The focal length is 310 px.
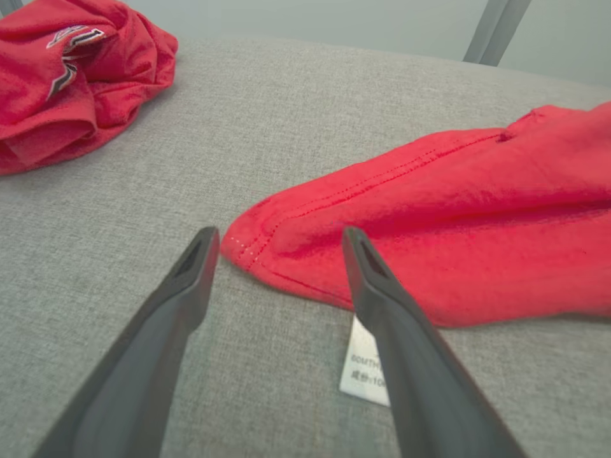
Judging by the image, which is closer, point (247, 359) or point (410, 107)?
point (247, 359)

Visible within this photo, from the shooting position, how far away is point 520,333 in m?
0.13

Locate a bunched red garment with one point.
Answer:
(35, 83)

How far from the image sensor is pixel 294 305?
0.422ft

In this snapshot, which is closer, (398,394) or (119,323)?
(398,394)

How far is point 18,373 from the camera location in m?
0.10

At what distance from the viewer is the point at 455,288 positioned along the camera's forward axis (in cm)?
12.9

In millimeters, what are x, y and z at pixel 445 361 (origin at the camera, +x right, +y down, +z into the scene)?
(28, 27, 66)

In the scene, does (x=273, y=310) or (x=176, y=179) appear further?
(x=176, y=179)

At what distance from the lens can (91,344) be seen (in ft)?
0.36

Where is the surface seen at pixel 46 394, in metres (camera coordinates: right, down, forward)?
(-0.092, 0.060, 0.099)

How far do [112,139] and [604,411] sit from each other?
268 millimetres

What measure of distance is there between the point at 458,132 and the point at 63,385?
0.23 metres

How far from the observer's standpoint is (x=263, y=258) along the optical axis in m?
0.13

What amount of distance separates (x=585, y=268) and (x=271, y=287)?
0.13 meters

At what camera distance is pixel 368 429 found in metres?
0.11

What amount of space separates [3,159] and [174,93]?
12.1 centimetres

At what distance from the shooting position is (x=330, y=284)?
0.13m
